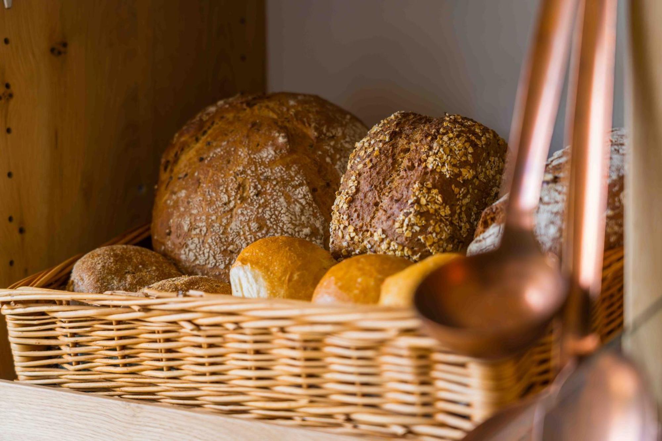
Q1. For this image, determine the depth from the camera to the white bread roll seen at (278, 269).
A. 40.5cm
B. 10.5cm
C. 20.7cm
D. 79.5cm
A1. D

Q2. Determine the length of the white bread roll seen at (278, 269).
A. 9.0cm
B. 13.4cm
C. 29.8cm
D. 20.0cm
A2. A

